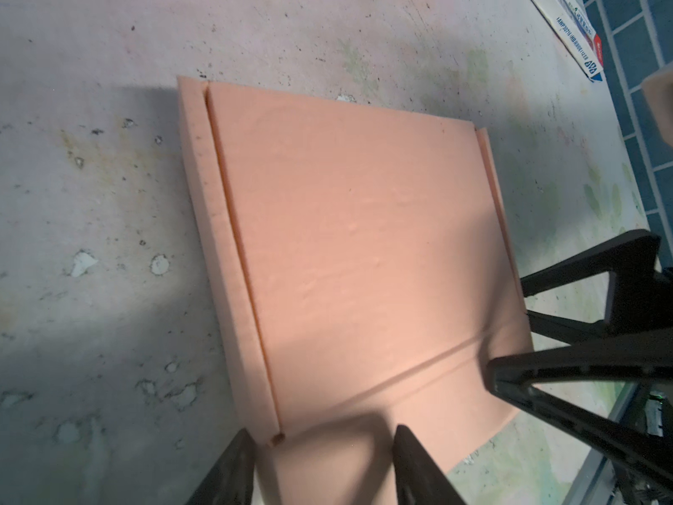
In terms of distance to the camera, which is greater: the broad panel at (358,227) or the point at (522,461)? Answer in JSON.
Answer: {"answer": "point at (522,461)"}
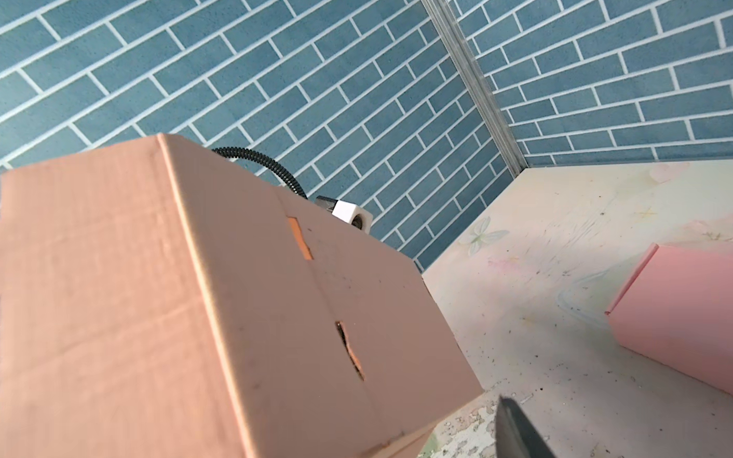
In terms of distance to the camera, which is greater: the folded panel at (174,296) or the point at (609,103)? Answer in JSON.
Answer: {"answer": "point at (609,103)"}
